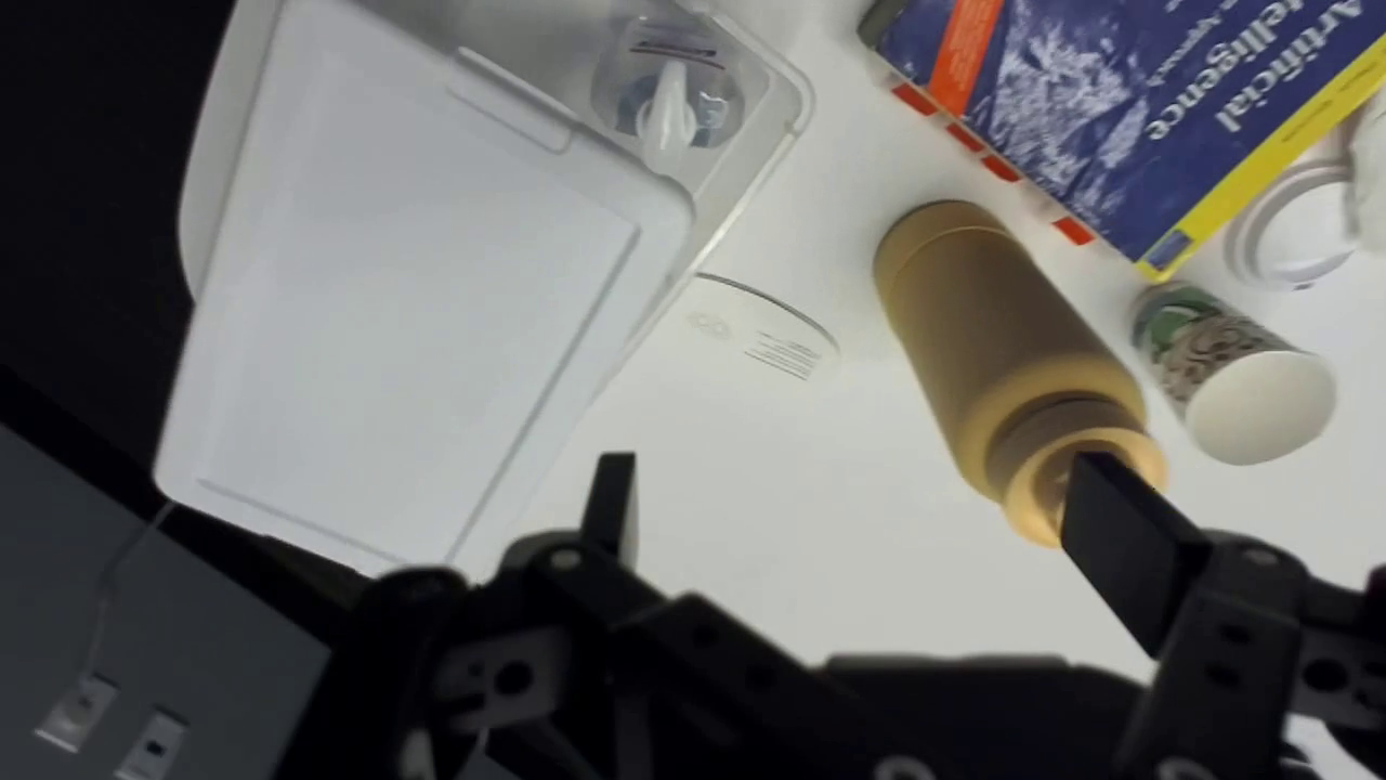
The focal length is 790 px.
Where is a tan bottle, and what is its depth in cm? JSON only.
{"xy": [1007, 347], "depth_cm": 37.8}
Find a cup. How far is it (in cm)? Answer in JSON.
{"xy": [1233, 374], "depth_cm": 47.1}
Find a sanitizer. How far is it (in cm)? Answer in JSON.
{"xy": [669, 114], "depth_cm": 33.3}
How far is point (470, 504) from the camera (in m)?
0.49
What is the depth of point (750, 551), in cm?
70.6
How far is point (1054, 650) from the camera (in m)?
0.79
